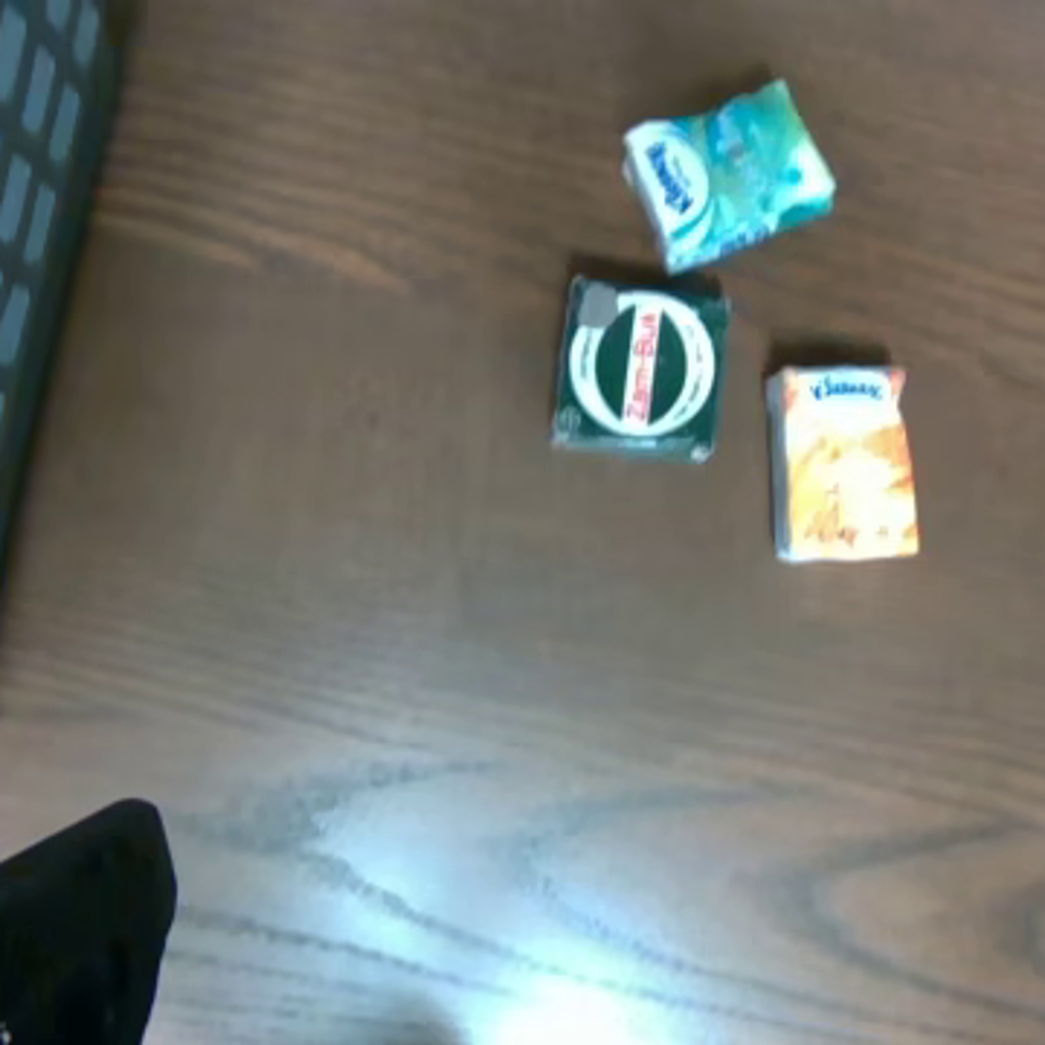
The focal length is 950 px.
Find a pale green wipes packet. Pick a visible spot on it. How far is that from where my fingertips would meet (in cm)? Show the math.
Where the fingertips would meet: pixel (610, 858), depth ~ 9.5 cm
Pale green wipes packet: pixel (724, 169), depth ~ 35.7 cm
Ahead = object depth - fingertip depth = 35.7 - 9.5 = 26.2 cm
Right of the fingertips ~ 4.0 cm
Down from the fingertips ~ -16.8 cm
Total distance = sqrt(ahead**2 + right**2 + down**2) = sqrt(26.2**2 + 4.0**2 + (-16.8)**2) = 31.4 cm
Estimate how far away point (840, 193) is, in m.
0.398
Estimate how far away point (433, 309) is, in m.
0.378
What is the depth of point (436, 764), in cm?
36.7
